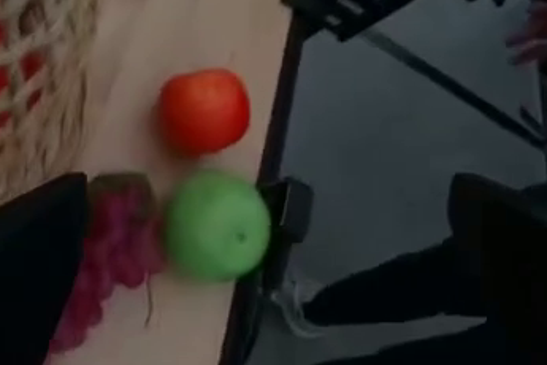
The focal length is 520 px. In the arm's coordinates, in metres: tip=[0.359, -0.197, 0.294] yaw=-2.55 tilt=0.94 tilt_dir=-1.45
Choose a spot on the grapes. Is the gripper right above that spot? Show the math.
Grapes: pixel (116, 256)
Where the gripper would land: (6, 308)
Offset right in the picture: about 0.060 m
Offset up in the picture: about 0.034 m
Picture right, in the arm's axes = (cos(yaw), sin(yaw)) = (cos(-2.55), sin(-2.55)) = (-0.830, -0.558)
Picture up, in the arm's axes = (-sin(yaw), cos(yaw)) = (0.558, -0.830)
Move = offset right * picture right + offset up * picture up = 0.060 * (-0.830, -0.558) + 0.034 * (0.558, -0.830) = (-0.031, -0.062) m
New position = tip + move = (0.359, -0.197) + (-0.031, -0.062) = (0.328, -0.259) m
Distance to move = sqrt((-0.031)^2 + (-0.062)^2) = 0.069 m
Lined up (within 0.02 m)? 0.069 >= 0.02, so no
